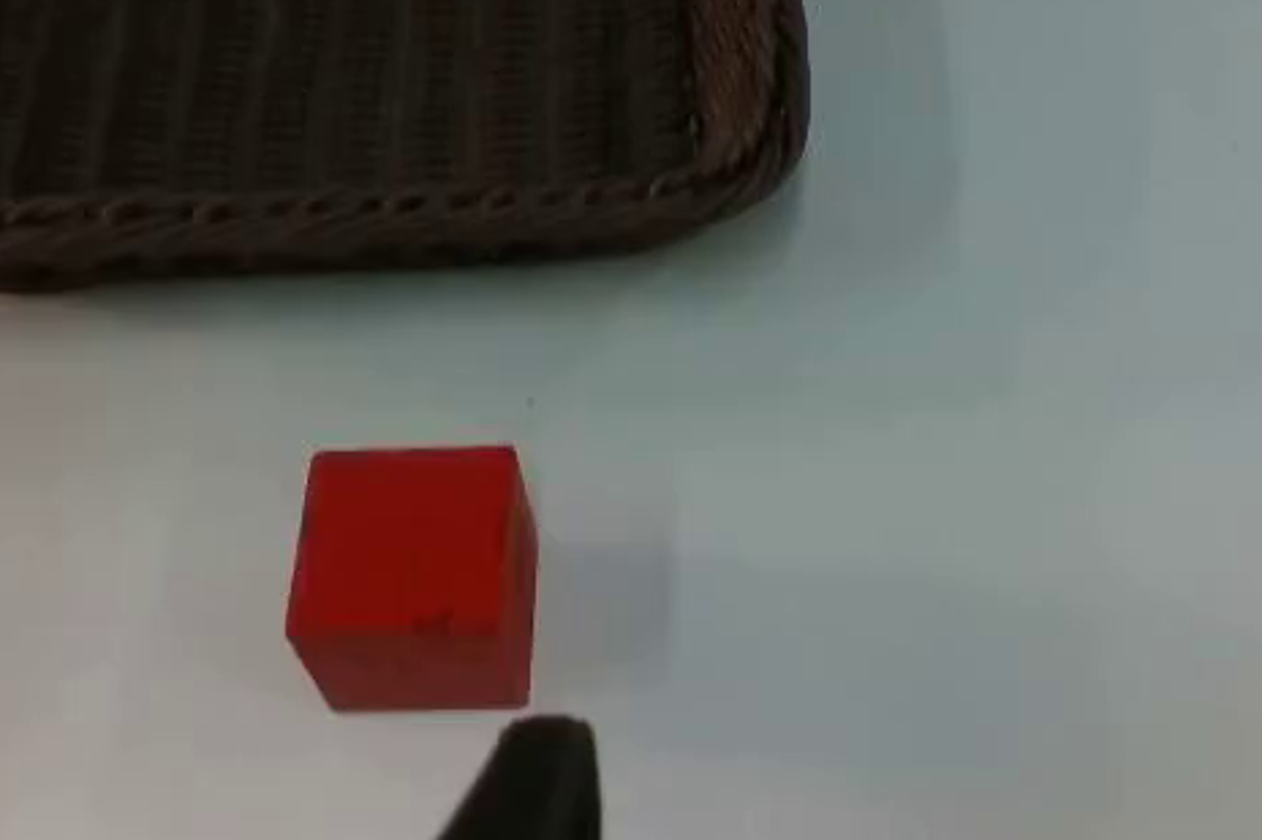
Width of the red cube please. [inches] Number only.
2

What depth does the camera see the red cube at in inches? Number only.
15

